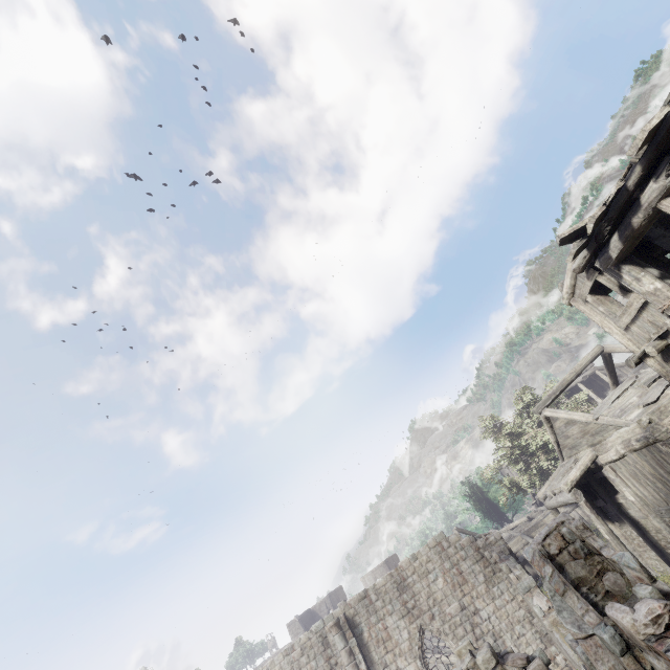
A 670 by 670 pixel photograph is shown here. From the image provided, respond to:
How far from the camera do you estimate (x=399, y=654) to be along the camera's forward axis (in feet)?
57.1

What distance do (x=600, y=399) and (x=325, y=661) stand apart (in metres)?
32.2

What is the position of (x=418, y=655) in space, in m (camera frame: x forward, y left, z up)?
(17.16, -4.26, -16.43)

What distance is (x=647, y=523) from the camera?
15172mm

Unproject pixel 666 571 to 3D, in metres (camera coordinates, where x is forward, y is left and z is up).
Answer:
(15.91, -15.74, -11.21)

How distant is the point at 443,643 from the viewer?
1117 inches

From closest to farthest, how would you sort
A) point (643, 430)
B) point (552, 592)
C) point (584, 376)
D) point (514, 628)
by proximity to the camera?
point (552, 592)
point (643, 430)
point (514, 628)
point (584, 376)

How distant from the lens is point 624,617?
5016mm

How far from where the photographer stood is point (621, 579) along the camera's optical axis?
608 centimetres

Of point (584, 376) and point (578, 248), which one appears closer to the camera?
point (578, 248)

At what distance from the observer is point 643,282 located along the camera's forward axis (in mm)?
8414

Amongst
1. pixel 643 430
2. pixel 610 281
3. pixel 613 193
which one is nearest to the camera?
pixel 613 193

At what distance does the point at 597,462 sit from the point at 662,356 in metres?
9.29

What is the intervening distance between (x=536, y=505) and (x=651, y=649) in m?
39.5

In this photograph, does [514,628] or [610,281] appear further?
[514,628]

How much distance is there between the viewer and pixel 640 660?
203 inches

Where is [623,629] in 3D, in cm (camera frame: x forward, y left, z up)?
(523, -450, -460)

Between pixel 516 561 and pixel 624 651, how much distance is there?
1365cm

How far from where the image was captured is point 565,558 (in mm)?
6750

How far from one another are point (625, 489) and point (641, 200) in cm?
1379

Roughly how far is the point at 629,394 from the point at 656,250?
20.7ft

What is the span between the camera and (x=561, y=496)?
16.5 metres

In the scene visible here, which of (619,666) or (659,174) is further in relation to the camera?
(659,174)
